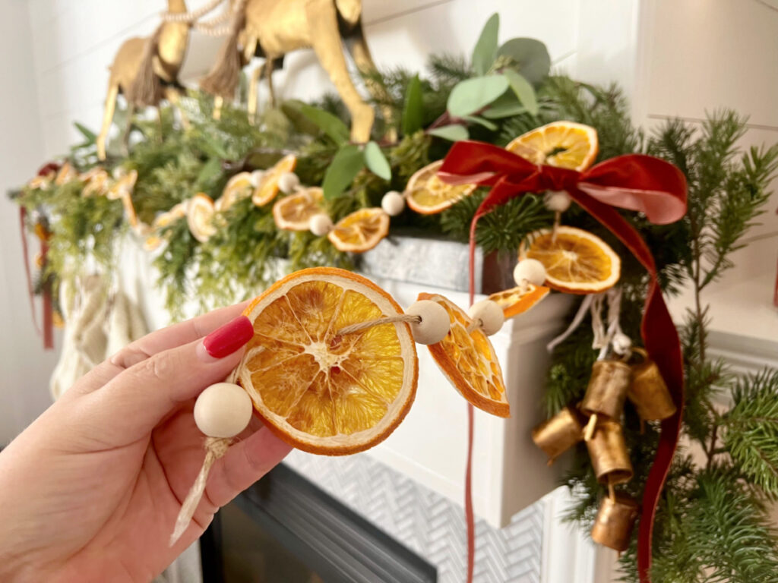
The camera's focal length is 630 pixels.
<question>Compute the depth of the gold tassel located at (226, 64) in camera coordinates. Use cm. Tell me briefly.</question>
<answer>Roughly 71.8 cm.</answer>
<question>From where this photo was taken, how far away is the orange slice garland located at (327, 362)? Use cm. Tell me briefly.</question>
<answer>Depth: 25.3 cm.</answer>
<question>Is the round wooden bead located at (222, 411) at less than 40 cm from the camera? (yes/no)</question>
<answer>yes</answer>
